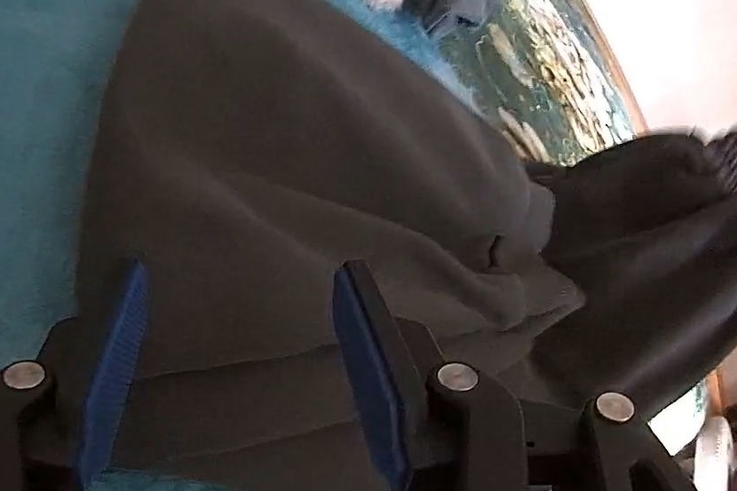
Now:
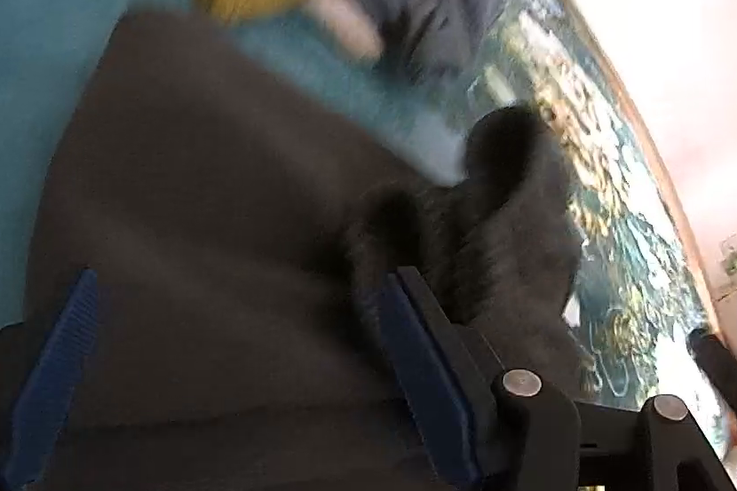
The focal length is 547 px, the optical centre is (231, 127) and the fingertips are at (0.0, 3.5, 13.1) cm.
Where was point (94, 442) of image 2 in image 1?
[157, 391]
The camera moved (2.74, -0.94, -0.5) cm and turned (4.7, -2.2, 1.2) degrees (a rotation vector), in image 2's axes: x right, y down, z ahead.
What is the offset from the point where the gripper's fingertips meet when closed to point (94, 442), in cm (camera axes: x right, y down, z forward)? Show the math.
Match in image 1: (157, 391)
Lens distortion: too large to triangulate
Depth by eye ~ 12.7 cm
Right of the camera ~ -3.7 cm
Down from the camera ~ 8.5 cm
From the fingertips = (right, down, depth) - fingertips = (-3.7, 8.5, 12.7) - (0.0, 3.5, 13.1) = (-3.7, 5.0, -0.4) cm
Is that point where the fingertips would close? no
